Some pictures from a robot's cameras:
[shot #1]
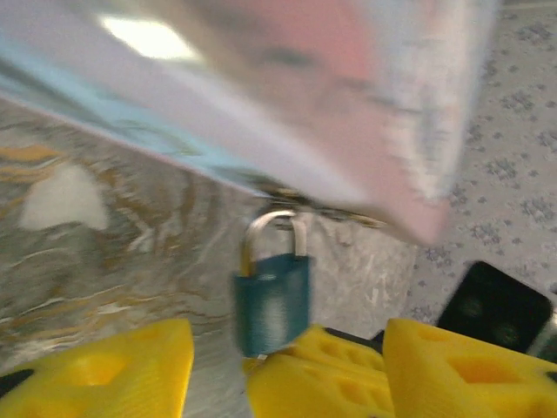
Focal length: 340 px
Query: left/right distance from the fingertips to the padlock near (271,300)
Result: Left 0.4 cm
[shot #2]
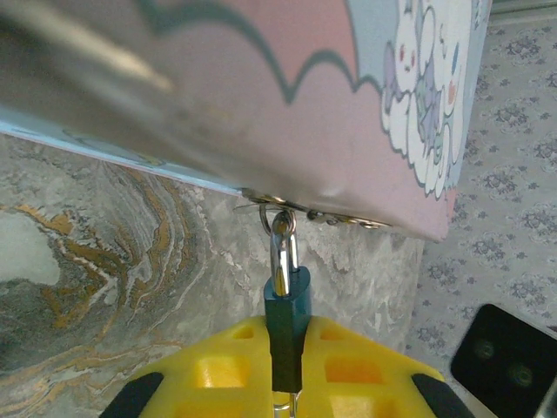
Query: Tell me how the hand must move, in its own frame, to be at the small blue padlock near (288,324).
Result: Right 0.0 cm; up 1.4 cm; back 1.0 cm
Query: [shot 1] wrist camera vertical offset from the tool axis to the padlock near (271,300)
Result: Up 1.1 cm
